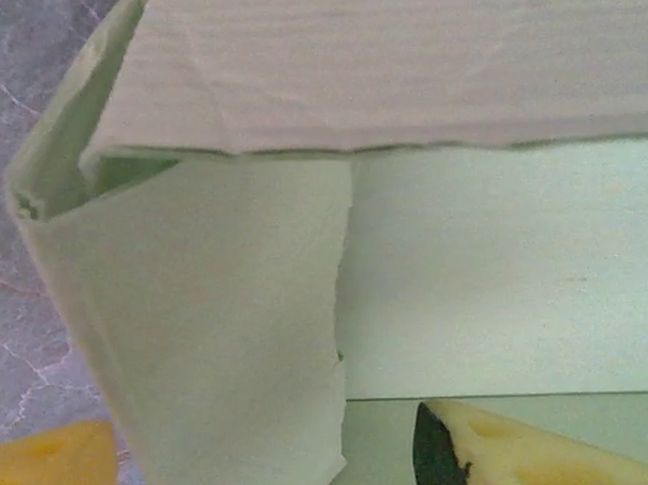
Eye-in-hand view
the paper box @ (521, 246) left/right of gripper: Right.
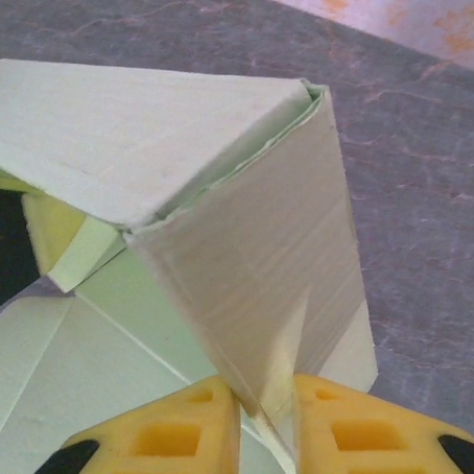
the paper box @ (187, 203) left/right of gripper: Left.
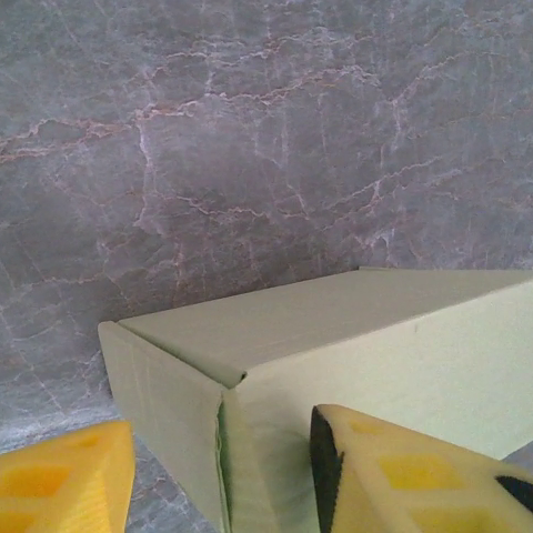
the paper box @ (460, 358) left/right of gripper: Right.
